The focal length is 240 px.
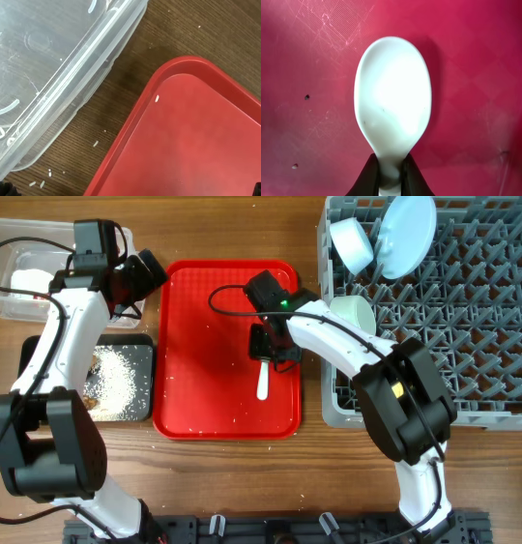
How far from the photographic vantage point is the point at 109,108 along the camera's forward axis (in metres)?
0.213

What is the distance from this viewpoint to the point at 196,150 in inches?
9.33

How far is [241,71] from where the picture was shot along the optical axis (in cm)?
26.2

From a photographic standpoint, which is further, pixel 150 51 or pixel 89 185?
pixel 150 51

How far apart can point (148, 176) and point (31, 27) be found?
161 millimetres

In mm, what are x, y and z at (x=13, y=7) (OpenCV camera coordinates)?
(-89, -69, 190)

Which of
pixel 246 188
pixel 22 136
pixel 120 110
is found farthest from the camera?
pixel 246 188

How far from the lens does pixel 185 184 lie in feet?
0.762

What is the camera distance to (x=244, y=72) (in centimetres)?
26.3

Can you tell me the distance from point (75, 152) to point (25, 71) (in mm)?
75

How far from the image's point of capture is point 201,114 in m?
0.239

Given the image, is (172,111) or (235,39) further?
(235,39)

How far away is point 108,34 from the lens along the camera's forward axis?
21.3 centimetres

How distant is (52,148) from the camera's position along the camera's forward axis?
196 mm

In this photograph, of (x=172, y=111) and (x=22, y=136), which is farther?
(x=172, y=111)

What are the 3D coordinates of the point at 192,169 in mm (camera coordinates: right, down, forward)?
(61, 71, 235)

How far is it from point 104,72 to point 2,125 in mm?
90

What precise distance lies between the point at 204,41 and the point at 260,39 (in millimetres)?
76

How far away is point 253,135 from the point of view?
26.0cm

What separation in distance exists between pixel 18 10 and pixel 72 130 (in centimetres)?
10.2

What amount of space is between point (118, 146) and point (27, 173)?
75mm

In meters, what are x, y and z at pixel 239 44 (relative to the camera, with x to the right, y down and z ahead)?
(0.118, -0.058, 0.262)

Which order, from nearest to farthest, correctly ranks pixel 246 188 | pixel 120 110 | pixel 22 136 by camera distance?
pixel 22 136 → pixel 120 110 → pixel 246 188
